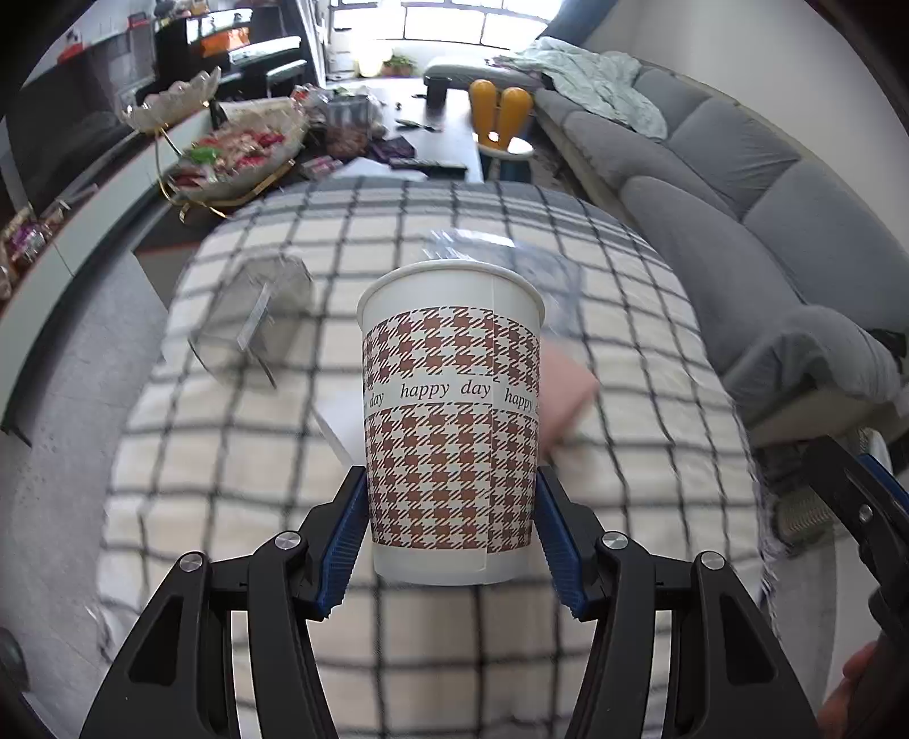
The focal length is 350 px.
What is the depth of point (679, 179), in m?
0.893
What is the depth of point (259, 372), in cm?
24.2
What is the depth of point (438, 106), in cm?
92.6
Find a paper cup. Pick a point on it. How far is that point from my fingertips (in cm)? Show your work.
Where the fingertips would meet: at (450, 477), depth ≈ 13.1 cm
Paper cup: at (451, 421), depth ≈ 9.3 cm
Forward = object depth − fingertip depth = 9.3 − 13.1 = -3.8 cm
Right of the fingertips ≈ 0.0 cm
Down from the fingertips ≈ -2.5 cm
Straight-line distance = √(forward² + right² + down²) = √((-3.8)² + 0.0² + (-2.5)²) = 4.5 cm
